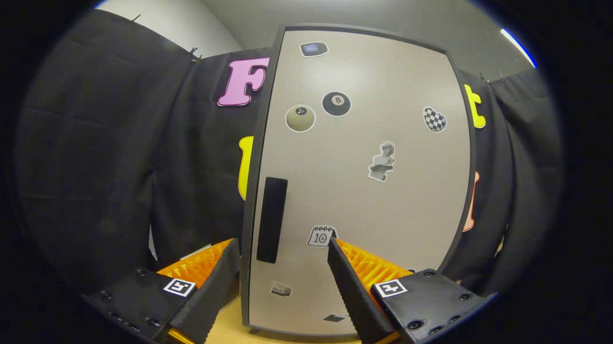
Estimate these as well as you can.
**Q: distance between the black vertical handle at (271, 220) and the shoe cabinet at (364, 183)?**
approximately 14.3 cm

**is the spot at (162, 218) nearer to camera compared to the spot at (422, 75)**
no

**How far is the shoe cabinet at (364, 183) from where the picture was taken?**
approximately 25.6 cm

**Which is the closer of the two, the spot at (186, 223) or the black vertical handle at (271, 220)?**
the black vertical handle at (271, 220)

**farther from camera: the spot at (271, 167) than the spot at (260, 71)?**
no

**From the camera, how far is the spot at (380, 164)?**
approximately 25.4 cm

